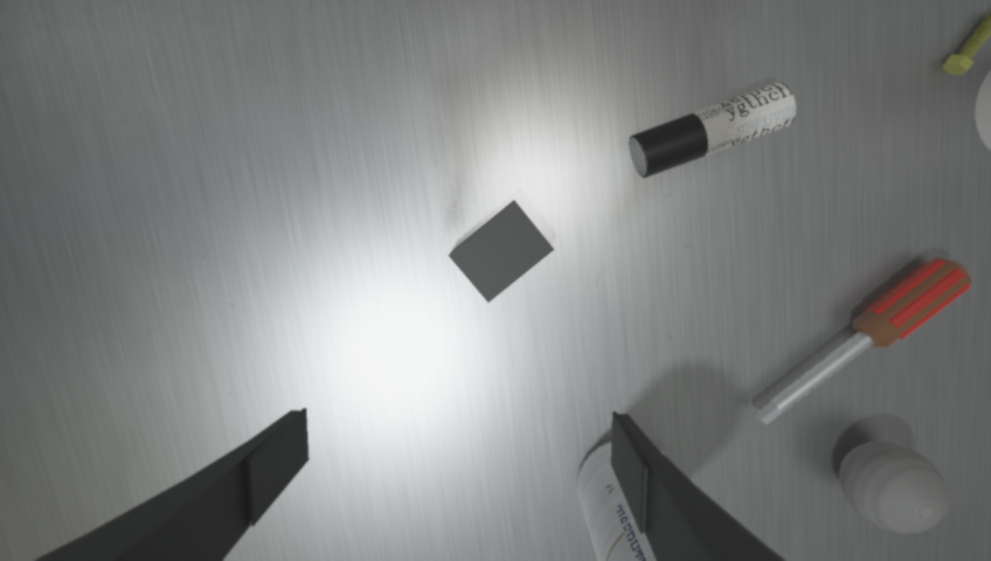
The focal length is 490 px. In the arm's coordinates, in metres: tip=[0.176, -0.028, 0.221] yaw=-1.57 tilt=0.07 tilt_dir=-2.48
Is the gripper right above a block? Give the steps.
Block: at (500, 251)
Where the gripper would land: (474, 309)
Error right in the image ≈ 0.013 m
Error up in the image ≈ 0.032 m
Image right, in the arm's axes = (cos(yaw), sin(yaw)) = (cos(-1.57), sin(-1.57)) = (0.001, -1.000)
Image up, in the arm's axes = (-sin(yaw), cos(yaw)) = (1.000, 0.001)
Move = error right × image right + error up × image up = 0.013 × (0.001, -1.000) + 0.032 × (1.000, 0.001) = (0.032, -0.013) m
Target = tip + move = (0.176, -0.028) + (0.032, -0.013) = (0.208, -0.041) m
Length of the move = √(0.032² + (-0.013)²) = 0.035 m
Lined up (within 0.02 m)? 0.035 ≥ 0.02, so no
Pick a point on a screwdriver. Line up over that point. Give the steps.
Screwdriver: at (882, 325)
Where the gripper would land: (474, 309)
Error right in the image ≈ 0.199 m
Error up in the image ≈ -0.003 m
Image right, in the arm's axes = (cos(yaw), sin(yaw)) = (cos(-1.57), sin(-1.57)) = (0.001, -1.000)
Image up, in the arm's axes = (-sin(yaw), cos(yaw)) = (1.000, 0.001)
Move = error right × image right + error up × image up = 0.199 × (0.001, -1.000) + (-0.003) × (1.000, 0.001) = (-0.003, -0.199) m
Target = tip + move = (0.176, -0.028) + (-0.003, -0.199) = (0.173, -0.227) m
Length of the move = √((-0.003)² + (-0.199)²) = 0.199 m
Lined up already (within 0.02 m)? 0.199 ≥ 0.02, so no
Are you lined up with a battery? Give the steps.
Battery: at (712, 129)
Where the gripper would land: (474, 309)
Error right in the image ≈ 0.107 m
Error up in the image ≈ 0.088 m
Image right, in the arm's axes = (cos(yaw), sin(yaw)) = (cos(-1.57), sin(-1.57)) = (0.001, -1.000)
Image up, in the arm's axes = (-sin(yaw), cos(yaw)) = (1.000, 0.001)
Move = error right × image right + error up × image up = 0.107 × (0.001, -1.000) + 0.088 × (1.000, 0.001) = (0.088, -0.107) m
Target = tip + move = (0.176, -0.028) + (0.088, -0.107) = (0.264, -0.135) m
Length of the move = √(0.088² + (-0.107)²) = 0.139 m
Lined up (within 0.02 m)? 0.139 ≥ 0.02, so no
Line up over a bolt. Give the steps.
Bolt: at (969, 49)
Where the gripper would land: (474, 309)
Error right in the image ≈ 0.231 m
Error up in the image ≈ 0.126 m
Image right, in the arm's axes = (cos(yaw), sin(yaw)) = (cos(-1.57), sin(-1.57)) = (0.001, -1.000)
Image up, in the arm's axes = (-sin(yaw), cos(yaw)) = (1.000, 0.001)
Move = error right × image right + error up × image up = 0.231 × (0.001, -1.000) + 0.126 × (1.000, 0.001) = (0.126, -0.231) m
Target = tip + move = (0.176, -0.028) + (0.126, -0.231) = (0.302, -0.259) m
Length of the move = √(0.126² + (-0.231)²) = 0.263 m
Lined up already (within 0.02 m)? 0.263 ≥ 0.02, so no
